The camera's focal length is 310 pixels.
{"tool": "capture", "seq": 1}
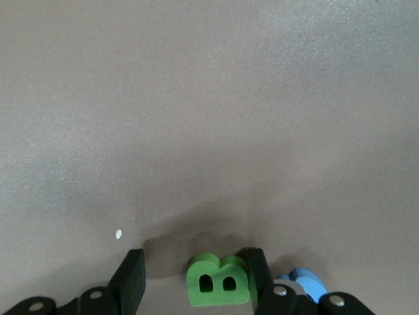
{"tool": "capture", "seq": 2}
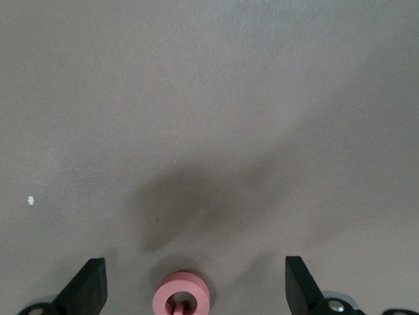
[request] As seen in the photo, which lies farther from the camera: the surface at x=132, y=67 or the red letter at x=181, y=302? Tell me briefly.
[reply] The red letter at x=181, y=302.
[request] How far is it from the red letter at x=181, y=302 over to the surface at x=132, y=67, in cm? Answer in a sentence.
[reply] I'd say 13.9 centimeters.
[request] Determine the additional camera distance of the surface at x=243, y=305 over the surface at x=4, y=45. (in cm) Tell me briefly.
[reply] 2.8 centimeters, approximately.
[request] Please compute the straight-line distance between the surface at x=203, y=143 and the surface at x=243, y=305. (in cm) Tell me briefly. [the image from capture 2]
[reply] Straight line: 10.2 centimeters.
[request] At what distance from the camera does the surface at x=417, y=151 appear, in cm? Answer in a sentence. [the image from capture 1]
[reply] The surface at x=417, y=151 sits about 14.4 centimeters away.
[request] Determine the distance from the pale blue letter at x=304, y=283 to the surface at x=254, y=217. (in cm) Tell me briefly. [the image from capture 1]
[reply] Best guess: 4.0 centimeters.
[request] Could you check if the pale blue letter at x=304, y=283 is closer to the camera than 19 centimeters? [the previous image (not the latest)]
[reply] yes
